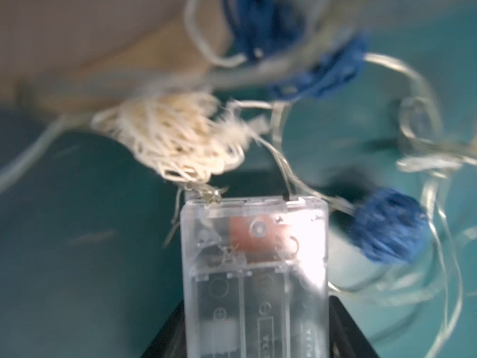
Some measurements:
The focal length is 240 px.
Ignoring left-right and up-down, how far ahead of the fingers along the gripper's axis is the blue woven ornament at (388, 229)? (in cm)
1.4 centimeters
What side-to-side motion aligns the claw with the blue woven ornament at (388, 229)? (in cm)
Right: 5.4 centimeters
Does the robot need to move its hand up or down, as its camera sees things, to point at the blue woven ornament at (388, 229)?
Up
